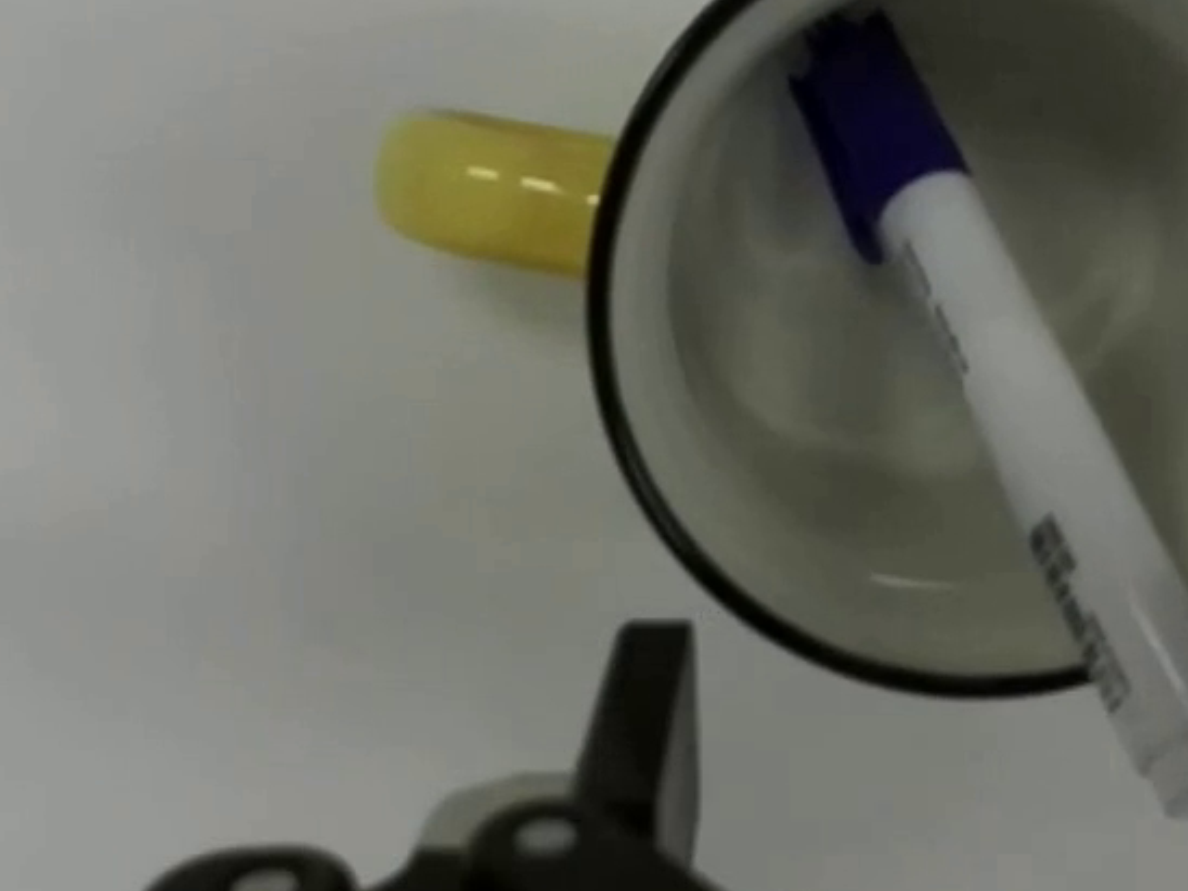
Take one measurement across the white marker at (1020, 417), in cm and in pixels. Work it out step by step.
Real size ≈ 1.4 cm
Edges: (981, 438), (1080, 386)
Apparent size = √((1080 − 981)² + (438 − 386)²) = 112 px
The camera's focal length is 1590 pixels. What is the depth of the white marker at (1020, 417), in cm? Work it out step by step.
Depth = focal length × real size / apparent size = 1590 × 1.4 / 112 = 19.9 cm
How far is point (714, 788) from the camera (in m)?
0.294
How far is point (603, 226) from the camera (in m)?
0.180
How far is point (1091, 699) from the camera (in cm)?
29.4
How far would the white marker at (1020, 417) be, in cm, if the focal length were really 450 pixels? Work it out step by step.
Depth = focal length × real size / apparent size = 450 × 1.4 / 112 = 5.6 cm
